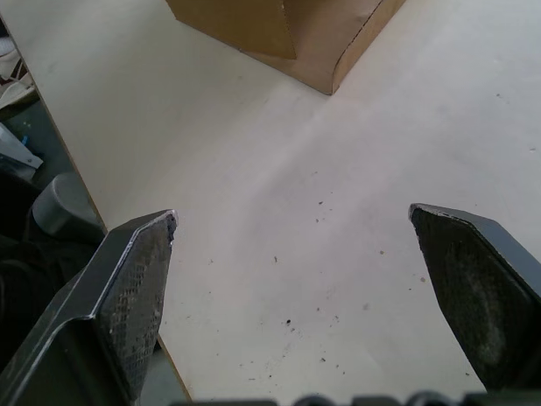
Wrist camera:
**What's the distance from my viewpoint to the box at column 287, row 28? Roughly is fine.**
17 cm

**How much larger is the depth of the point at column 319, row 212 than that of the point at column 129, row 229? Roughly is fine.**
8 cm

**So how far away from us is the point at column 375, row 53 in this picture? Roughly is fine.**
17 cm

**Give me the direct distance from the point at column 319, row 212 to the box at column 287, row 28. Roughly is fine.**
9 cm

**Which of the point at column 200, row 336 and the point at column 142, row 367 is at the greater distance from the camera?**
The point at column 200, row 336

